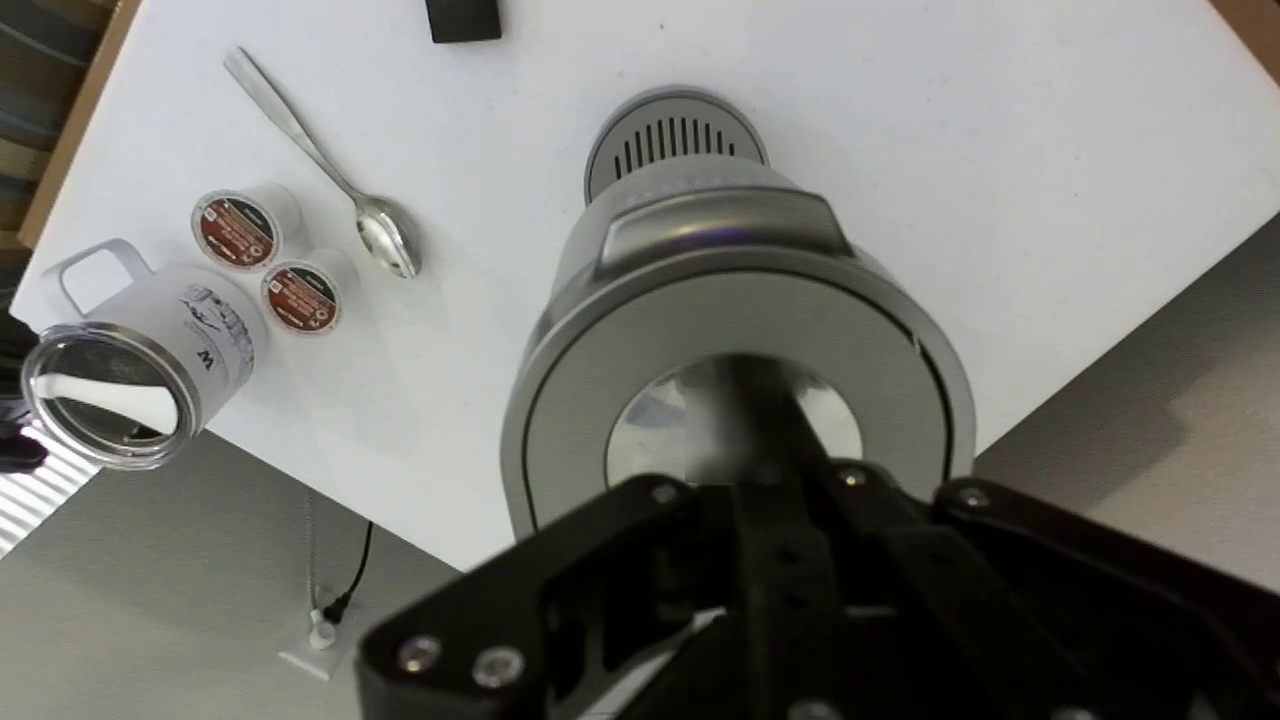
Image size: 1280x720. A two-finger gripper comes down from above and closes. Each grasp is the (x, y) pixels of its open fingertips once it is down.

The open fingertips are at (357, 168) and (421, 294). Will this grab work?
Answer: Yes

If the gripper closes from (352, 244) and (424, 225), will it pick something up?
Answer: No

